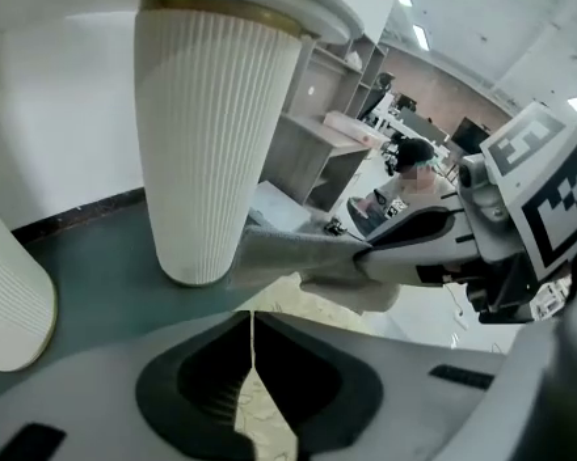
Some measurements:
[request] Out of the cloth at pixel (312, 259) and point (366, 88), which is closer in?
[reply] The cloth at pixel (312, 259)
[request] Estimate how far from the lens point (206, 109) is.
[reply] 9.1 inches
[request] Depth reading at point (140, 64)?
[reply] 7.0 inches
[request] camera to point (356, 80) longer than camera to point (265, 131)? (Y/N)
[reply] Y
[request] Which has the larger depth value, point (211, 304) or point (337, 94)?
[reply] Point (337, 94)
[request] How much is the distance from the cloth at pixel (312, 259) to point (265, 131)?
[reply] 10.5 inches
